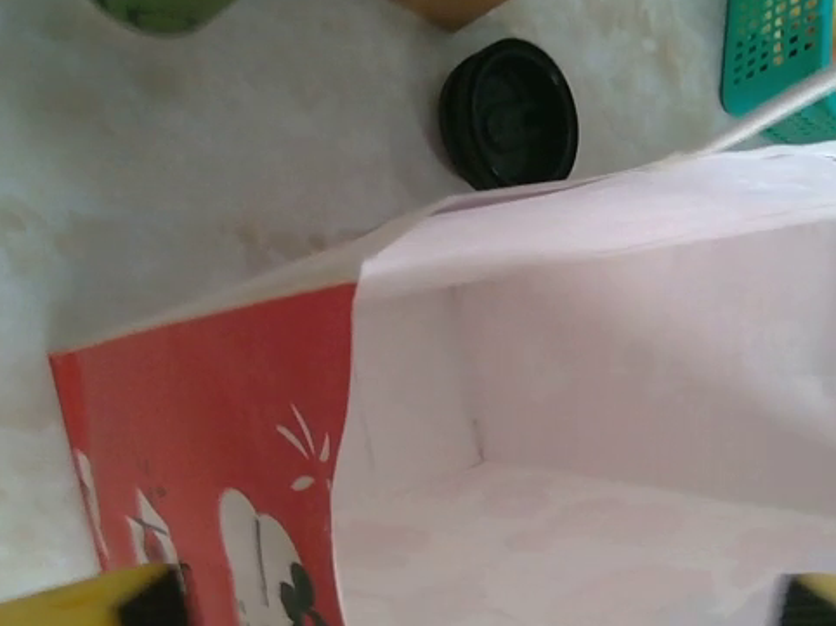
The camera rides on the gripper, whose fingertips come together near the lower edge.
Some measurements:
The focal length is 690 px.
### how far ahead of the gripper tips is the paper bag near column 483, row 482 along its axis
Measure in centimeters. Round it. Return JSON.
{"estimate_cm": 24}

